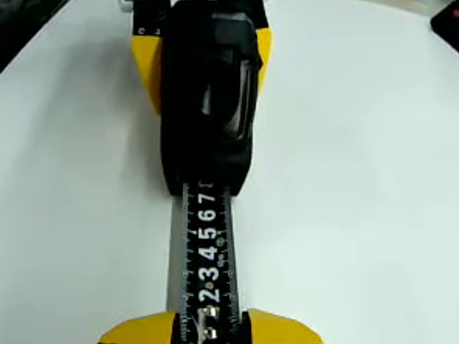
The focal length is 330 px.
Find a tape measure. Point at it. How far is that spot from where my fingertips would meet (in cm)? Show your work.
Where the fingertips would meet: pixel (221, 297), depth ≈ 12.5 cm
Tape measure: pixel (210, 304), depth ≈ 11.2 cm
Forward = object depth - fingertip depth = 11.2 - 12.5 = -1.3 cm
Right of the fingertips ≈ -0.5 cm
Down from the fingertips ≈ -0.4 cm
Straight-line distance = sqrt(forward^2 + right^2 + down^2) = sqrt((-1.3)^2 + (-0.5)^2 + (-0.4)^2) = 1.4 cm
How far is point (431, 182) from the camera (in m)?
0.196
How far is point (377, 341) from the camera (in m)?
0.121
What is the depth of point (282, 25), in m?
0.373
